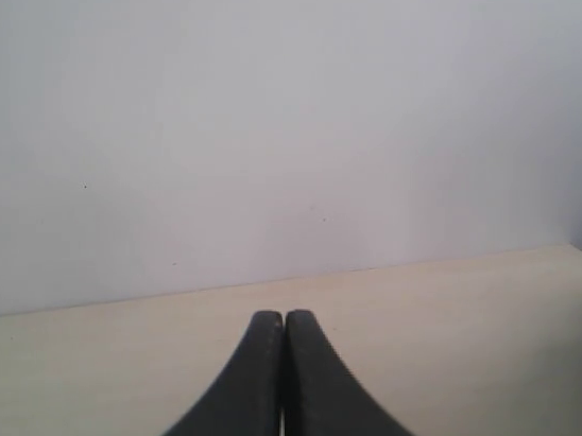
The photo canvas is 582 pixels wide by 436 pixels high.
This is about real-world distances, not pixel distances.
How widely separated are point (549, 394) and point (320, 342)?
44.0cm

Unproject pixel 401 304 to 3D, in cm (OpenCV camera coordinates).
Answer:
(13.0, 10.2, 62.3)

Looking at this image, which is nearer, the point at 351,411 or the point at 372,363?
the point at 351,411

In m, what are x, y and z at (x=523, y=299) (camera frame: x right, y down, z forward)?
(0.266, 0.094, 0.615)

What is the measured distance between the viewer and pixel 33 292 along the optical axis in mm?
695

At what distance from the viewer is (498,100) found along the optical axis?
2.153 feet

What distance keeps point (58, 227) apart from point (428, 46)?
1.667 feet

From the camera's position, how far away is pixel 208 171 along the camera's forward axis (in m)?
0.66

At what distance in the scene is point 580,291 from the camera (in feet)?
2.05

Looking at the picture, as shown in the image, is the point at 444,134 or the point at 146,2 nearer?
the point at 146,2

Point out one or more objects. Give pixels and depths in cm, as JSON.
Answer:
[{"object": "table", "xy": [452, 320], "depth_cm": 58.2}]

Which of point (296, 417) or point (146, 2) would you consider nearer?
point (296, 417)

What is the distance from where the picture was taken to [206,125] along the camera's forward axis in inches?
24.92

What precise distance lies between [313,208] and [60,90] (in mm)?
338

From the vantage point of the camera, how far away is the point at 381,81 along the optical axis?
0.63 m

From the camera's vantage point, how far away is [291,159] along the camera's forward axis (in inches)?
25.95

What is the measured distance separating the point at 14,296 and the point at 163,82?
0.35m

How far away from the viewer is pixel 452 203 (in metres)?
0.70
